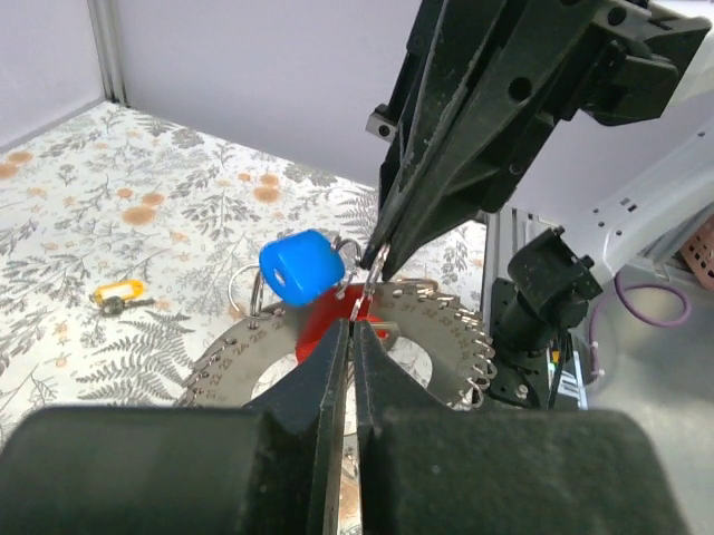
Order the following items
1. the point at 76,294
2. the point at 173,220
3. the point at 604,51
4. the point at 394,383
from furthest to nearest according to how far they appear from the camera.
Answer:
the point at 173,220 > the point at 76,294 > the point at 604,51 > the point at 394,383

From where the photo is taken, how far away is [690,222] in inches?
27.12

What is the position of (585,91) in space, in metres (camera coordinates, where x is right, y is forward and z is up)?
(0.094, 0.180, 0.076)

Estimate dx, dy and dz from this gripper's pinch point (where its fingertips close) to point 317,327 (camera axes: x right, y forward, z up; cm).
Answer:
(-1.2, 1.6, -0.2)

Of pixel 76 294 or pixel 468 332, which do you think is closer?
pixel 468 332

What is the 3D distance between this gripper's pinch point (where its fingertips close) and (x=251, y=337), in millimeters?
37

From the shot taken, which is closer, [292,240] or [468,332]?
[292,240]

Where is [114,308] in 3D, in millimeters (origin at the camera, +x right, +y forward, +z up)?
(-263, 463, -38)

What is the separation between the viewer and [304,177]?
720mm

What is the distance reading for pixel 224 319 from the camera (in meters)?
0.483

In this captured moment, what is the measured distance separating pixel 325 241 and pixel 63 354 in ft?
1.281

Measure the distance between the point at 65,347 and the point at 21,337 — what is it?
43 millimetres

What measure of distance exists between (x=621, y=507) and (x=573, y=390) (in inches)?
21.48

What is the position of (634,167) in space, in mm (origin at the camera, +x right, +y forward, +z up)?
(441, 689, 170)

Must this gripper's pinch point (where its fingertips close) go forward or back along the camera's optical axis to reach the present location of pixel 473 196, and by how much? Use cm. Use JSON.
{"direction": "forward", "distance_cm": 5.1}

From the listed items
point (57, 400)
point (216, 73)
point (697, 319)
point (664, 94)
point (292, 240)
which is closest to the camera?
point (292, 240)

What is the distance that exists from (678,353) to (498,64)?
622 millimetres

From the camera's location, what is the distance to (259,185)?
67.9cm

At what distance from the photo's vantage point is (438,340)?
178 millimetres

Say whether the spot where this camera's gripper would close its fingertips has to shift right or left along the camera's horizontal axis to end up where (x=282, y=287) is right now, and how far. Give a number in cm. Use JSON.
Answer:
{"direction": "left", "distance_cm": 2.0}

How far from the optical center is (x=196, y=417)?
34mm

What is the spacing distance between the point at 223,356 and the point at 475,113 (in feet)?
0.409

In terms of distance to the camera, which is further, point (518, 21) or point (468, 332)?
point (468, 332)

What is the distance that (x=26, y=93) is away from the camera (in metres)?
0.655

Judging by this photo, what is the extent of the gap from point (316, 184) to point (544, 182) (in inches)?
15.39

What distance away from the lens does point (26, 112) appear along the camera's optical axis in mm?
664

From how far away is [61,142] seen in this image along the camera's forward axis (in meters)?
0.657
